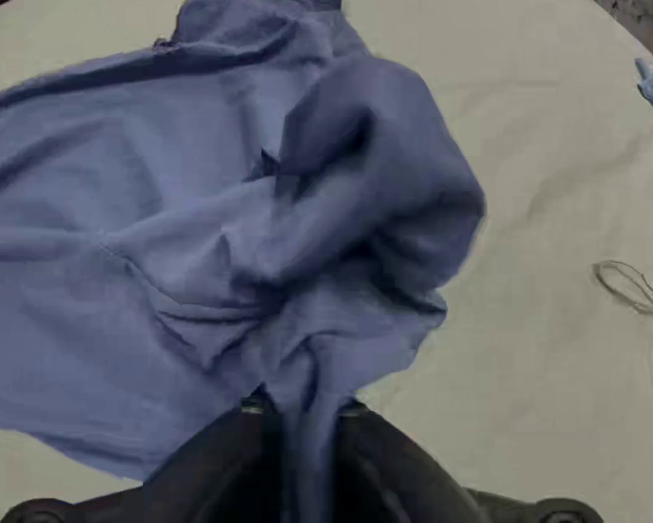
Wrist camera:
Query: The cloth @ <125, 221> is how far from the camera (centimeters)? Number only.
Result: 21.9
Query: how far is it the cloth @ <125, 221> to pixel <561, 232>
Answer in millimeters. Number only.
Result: 296
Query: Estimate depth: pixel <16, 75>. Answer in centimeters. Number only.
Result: 28.6
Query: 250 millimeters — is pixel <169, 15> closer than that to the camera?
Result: No
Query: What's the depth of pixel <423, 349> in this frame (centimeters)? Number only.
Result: 16.7
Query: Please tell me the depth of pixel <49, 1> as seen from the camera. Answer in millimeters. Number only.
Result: 445
